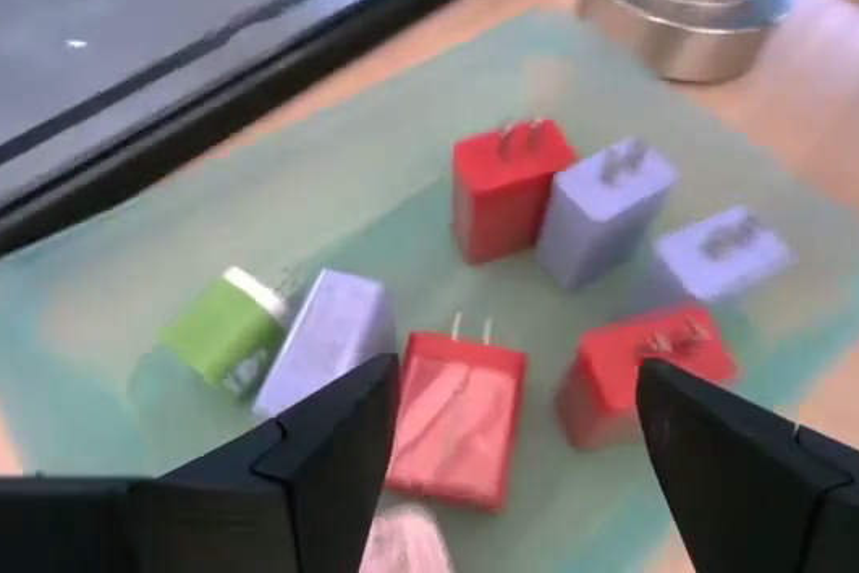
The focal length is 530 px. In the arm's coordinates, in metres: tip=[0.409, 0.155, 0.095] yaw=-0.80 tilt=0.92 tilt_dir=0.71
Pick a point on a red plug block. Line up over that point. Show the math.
Red plug block: pixel (507, 161)
Going straight down, the gripper lands at: (481, 469)
Gap right in the image ≈ 0.009 m
Gap up in the image ≈ 0.111 m
Image right, in the arm's axes = (cos(yaw), sin(yaw)) = (cos(-0.80), sin(-0.80)) = (0.697, -0.717)
Image up, in the arm's axes = (-sin(yaw), cos(yaw)) = (0.717, 0.697)
Move = gap right * image right + gap up * image up = 0.009 * (0.697, -0.717) + 0.111 * (0.717, 0.697) = (0.086, 0.071) m
New position = tip + move = (0.409, 0.155) + (0.086, 0.071) = (0.495, 0.226) m
Distance to move = sqrt(0.086^2 + 0.071^2) = 0.112 m
Lined up before moving (within 0.02 m)? 0.112 >= 0.02, so no
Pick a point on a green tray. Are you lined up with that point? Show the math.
Green tray: pixel (327, 195)
Going straight down, the gripper lands at: (481, 469)
Gap right in the image ≈ -0.074 m
Gap up in the image ≈ 0.139 m
Image right, in the arm's axes = (cos(yaw), sin(yaw)) = (cos(-0.80), sin(-0.80)) = (0.697, -0.717)
Image up, in the arm's axes = (-sin(yaw), cos(yaw)) = (0.717, 0.697)
Move = gap right * image right + gap up * image up = -0.074 * (0.697, -0.717) + 0.139 * (0.717, 0.697) = (0.048, 0.150) m
New position = tip + move = (0.409, 0.155) + (0.048, 0.150) = (0.457, 0.305) m
Distance to move = sqrt(0.048^2 + 0.150^2) = 0.157 m
Lined up (within 0.02 m)? 0.157 >= 0.02, so no
